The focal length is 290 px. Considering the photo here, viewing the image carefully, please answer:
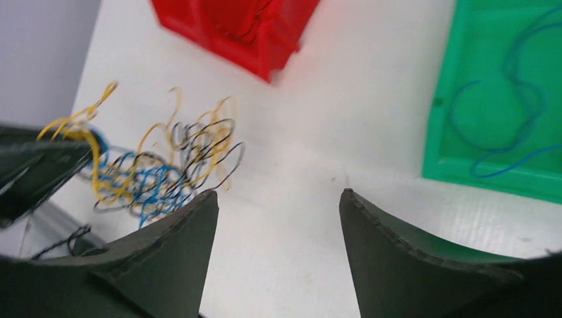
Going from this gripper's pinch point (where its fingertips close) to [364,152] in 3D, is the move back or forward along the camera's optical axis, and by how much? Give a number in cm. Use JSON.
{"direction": "forward", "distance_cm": 16.2}

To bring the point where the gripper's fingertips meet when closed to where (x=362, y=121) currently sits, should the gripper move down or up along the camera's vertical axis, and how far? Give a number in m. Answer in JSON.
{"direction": "up", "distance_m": 0.062}

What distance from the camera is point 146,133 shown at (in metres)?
0.486

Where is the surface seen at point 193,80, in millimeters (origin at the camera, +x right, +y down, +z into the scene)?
(-138, -127, 446)

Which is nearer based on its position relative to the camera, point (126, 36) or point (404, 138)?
point (404, 138)

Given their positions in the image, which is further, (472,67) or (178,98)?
(178,98)

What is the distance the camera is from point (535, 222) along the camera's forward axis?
0.780ft

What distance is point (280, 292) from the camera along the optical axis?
0.339 meters

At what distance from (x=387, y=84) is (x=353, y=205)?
228 mm

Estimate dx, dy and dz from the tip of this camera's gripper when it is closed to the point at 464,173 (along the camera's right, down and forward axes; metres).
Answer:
(0.152, -0.008, 0.083)

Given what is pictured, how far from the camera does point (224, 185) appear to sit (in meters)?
0.396

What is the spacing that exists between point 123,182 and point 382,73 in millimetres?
275

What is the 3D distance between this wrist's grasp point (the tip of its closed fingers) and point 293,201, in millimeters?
198

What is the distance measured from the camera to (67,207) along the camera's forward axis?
1.907 ft

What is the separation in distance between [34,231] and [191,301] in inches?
29.52

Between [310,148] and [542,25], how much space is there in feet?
0.783

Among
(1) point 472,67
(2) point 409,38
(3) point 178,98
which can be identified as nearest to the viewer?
(1) point 472,67

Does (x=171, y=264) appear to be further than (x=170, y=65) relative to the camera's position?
No

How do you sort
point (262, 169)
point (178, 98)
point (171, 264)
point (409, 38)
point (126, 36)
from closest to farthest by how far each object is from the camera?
point (171, 264) → point (409, 38) → point (262, 169) → point (178, 98) → point (126, 36)

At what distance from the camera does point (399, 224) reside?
0.314 feet

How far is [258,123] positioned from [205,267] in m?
0.275

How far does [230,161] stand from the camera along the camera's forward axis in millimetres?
394

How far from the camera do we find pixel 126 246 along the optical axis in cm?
7.8

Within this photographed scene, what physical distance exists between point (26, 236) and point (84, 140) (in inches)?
25.63

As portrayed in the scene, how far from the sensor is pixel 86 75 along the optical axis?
59.7cm

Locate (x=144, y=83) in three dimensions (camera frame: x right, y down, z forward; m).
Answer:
(-0.243, -0.137, 0.503)

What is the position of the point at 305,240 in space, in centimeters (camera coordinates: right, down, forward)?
(2.7, 9.1, 33.2)
